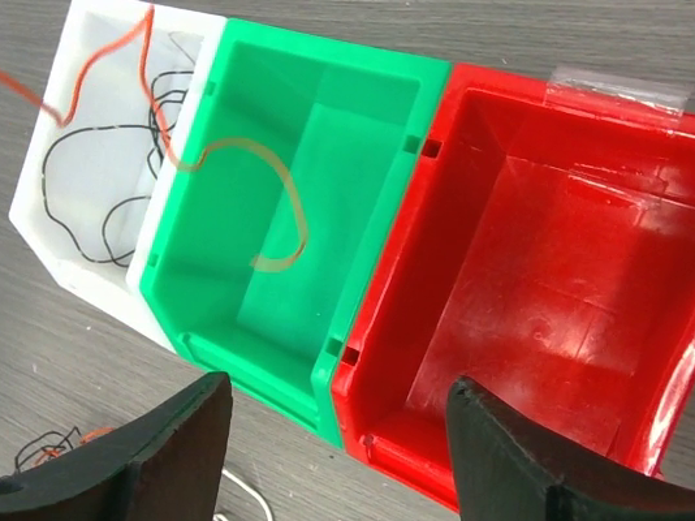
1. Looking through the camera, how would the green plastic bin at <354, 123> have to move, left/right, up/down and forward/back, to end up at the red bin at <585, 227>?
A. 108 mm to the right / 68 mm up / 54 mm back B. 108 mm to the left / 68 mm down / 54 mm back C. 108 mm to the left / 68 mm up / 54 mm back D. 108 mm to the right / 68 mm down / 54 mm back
D.
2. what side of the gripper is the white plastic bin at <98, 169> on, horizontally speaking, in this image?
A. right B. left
B.
